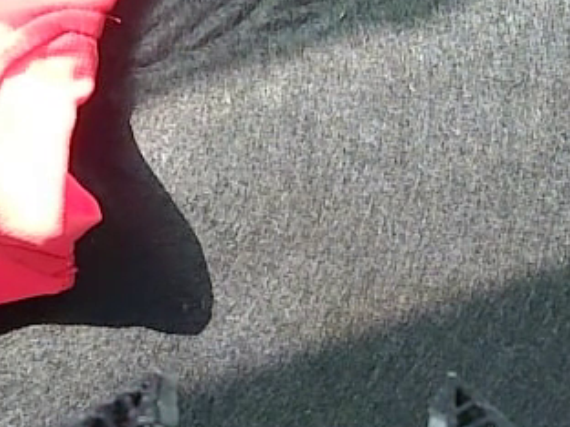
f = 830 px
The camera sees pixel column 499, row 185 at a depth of two hundred sixty-seven millimetres.
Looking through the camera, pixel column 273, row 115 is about two hundred sixty millimetres away.
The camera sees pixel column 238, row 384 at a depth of two hundred forty-five millimetres.
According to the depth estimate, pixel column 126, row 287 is two hundred forty-five millimetres from the camera.
